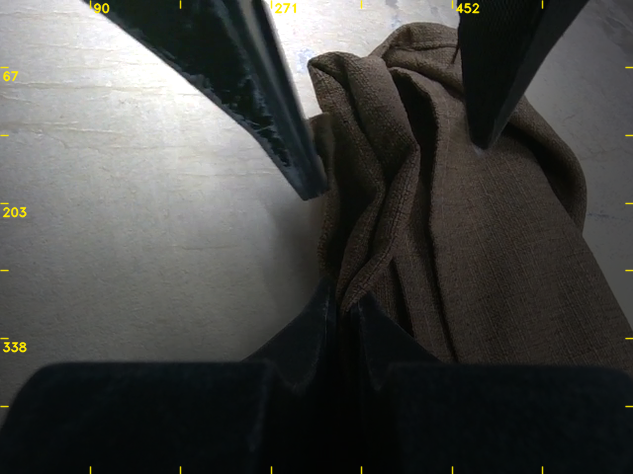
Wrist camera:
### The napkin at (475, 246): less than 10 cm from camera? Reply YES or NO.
NO

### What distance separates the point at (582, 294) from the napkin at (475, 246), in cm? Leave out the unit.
4.2

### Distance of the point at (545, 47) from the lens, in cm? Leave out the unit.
8.7

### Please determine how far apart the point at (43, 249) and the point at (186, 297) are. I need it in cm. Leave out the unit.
4.9

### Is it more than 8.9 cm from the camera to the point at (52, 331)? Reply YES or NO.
YES

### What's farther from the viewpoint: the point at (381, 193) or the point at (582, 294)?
point at (582, 294)

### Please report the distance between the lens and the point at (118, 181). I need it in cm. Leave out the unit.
16.6

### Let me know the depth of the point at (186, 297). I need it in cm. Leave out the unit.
14.7

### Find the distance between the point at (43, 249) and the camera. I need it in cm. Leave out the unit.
14.8

